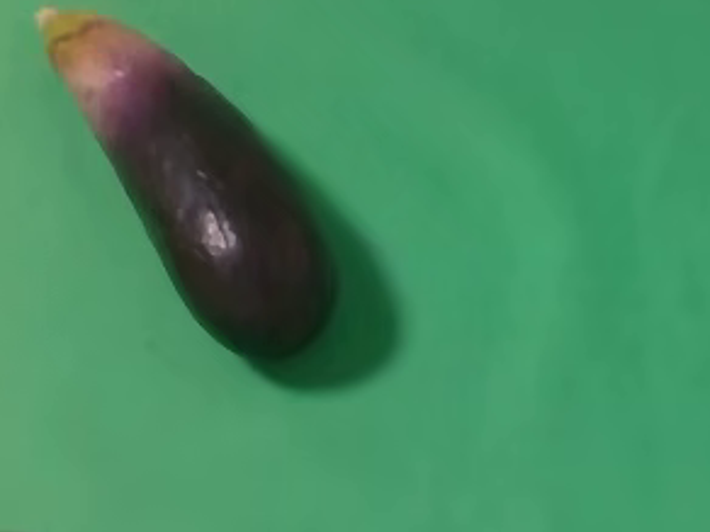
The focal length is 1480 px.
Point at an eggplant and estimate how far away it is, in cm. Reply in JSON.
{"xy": [200, 190], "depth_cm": 40.8}
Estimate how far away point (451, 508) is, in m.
0.399
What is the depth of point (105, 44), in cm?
44.9
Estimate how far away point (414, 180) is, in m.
0.471
